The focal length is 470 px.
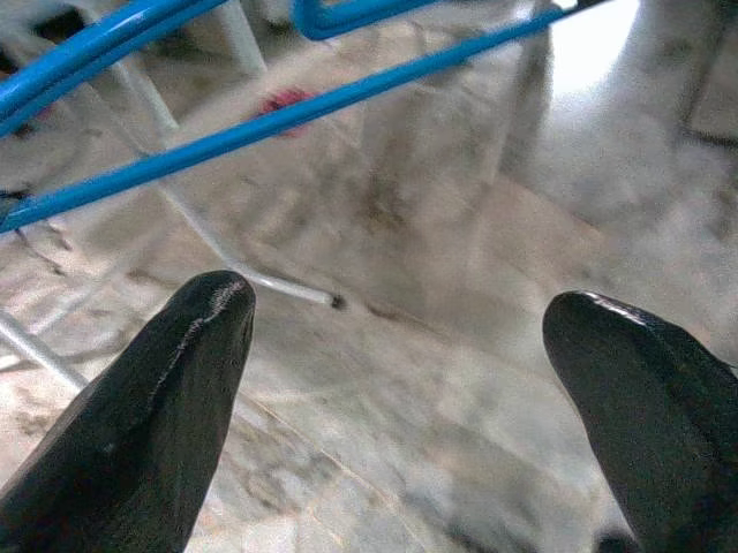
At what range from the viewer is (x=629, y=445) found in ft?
0.246

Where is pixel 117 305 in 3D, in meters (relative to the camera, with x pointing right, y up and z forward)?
(-0.582, -0.066, 1.061)

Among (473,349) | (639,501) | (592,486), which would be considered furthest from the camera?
(473,349)

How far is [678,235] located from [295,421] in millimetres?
861

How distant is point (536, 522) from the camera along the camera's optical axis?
0.690m

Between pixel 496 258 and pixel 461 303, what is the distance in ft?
0.459

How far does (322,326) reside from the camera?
946 mm

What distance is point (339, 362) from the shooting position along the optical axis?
0.894 meters

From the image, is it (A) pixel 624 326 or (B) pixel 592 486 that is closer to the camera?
(A) pixel 624 326

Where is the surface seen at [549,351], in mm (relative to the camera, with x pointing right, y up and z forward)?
(38, -16, 102)

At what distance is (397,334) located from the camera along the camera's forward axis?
36.06 inches

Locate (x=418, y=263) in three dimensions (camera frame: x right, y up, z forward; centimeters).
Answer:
(9.5, 2.9, 101.8)

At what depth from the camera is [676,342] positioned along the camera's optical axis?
0.235 ft

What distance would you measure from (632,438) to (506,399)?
2.599 ft

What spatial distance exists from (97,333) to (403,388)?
677 millimetres

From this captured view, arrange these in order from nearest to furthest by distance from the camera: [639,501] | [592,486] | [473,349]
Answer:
[639,501], [592,486], [473,349]

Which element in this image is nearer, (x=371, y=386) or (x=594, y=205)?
(x=371, y=386)

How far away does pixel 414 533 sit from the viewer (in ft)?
2.309

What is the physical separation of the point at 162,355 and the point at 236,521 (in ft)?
2.612

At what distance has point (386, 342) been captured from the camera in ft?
2.979

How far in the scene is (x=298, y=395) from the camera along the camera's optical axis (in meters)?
0.864

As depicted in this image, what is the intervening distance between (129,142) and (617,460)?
86.6 cm

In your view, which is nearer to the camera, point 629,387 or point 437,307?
point 629,387
